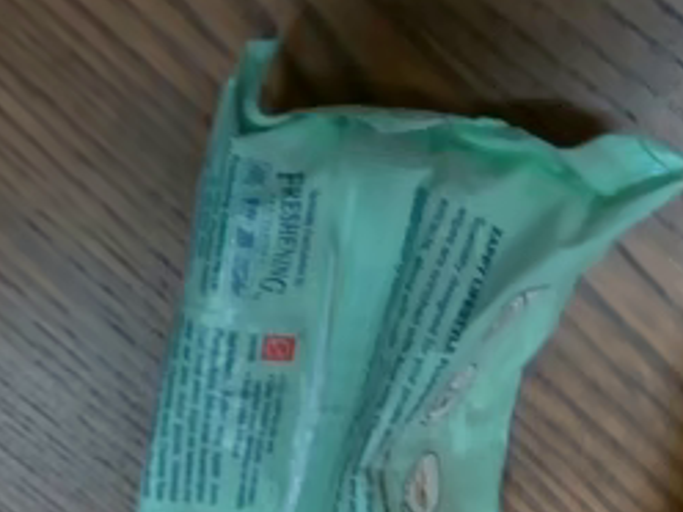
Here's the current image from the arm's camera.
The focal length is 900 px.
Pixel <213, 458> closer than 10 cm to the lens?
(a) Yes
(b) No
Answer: (b)
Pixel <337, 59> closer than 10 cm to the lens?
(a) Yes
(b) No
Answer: (b)
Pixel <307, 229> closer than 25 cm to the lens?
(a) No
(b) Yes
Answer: (b)
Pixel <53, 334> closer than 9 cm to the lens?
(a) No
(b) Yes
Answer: (a)
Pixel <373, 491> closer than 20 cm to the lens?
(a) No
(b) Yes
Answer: (b)
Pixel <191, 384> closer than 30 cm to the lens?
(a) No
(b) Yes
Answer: (b)
